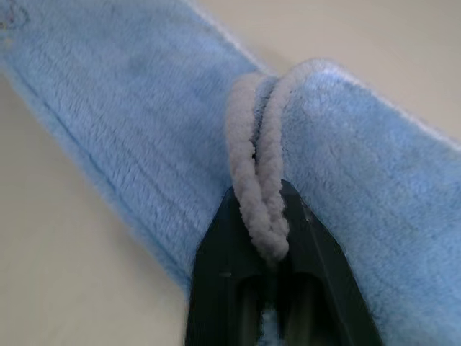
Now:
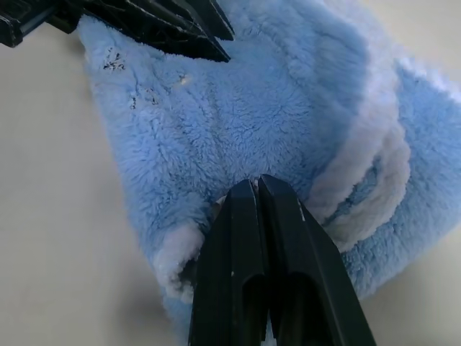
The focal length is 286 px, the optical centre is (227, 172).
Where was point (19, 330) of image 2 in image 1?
out of view
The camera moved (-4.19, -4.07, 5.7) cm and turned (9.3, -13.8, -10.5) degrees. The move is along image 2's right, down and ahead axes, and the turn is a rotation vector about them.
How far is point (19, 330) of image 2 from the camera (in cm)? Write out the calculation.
Same point in image 1: out of view, so can't triangulate
Estimated depth ≈ 7.9 cm
